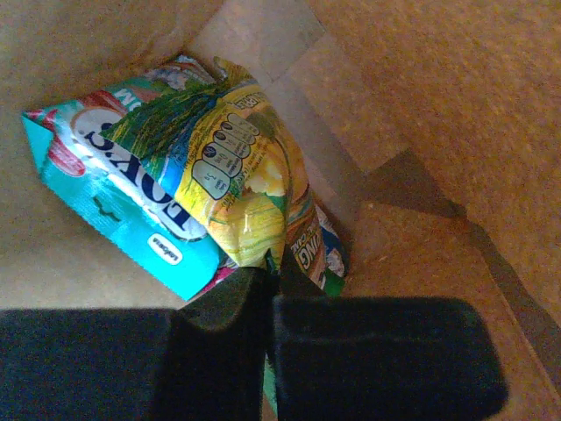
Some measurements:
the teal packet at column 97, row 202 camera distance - 0.199 meters.
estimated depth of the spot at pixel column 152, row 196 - 0.199 meters.
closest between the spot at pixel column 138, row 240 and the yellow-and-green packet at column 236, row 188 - The yellow-and-green packet at column 236, row 188.
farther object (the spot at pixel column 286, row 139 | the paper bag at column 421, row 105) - The paper bag at column 421, row 105.
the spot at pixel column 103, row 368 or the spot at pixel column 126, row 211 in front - The spot at pixel column 103, row 368.
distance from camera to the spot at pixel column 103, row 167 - 0.193 meters.
